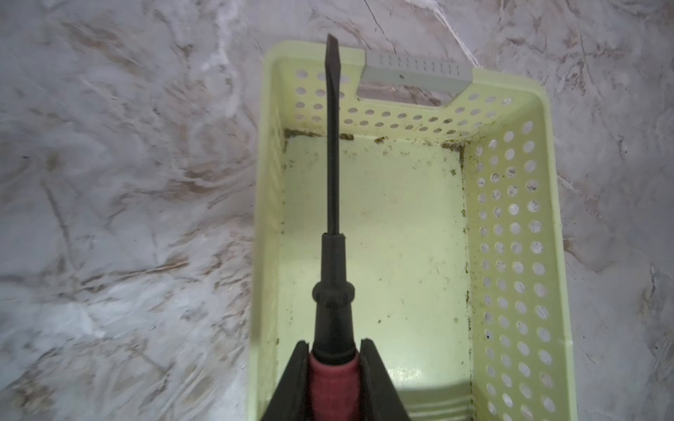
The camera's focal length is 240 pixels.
[request] What depth does the camera see the spot at pixel column 457, row 357 at in meters? Tell me briefly.
[reply] Depth: 0.228 meters.
[request] Pick the nearer of the spot at pixel column 370, row 102 and the spot at pixel column 463, row 188. Tell me briefly.
[reply] The spot at pixel column 370, row 102 is closer.
[request] How far is the spot at pixel column 433, row 39 from where the picture was taken in meters? Tell me briefly.
[reply] Depth: 0.264 meters.
[request] Not the pixel distance, the real one: how far is the spot at pixel column 433, row 39 from the spot at pixel column 463, row 188 in meters? Tell me briefly.
[reply] It's about 0.161 meters.
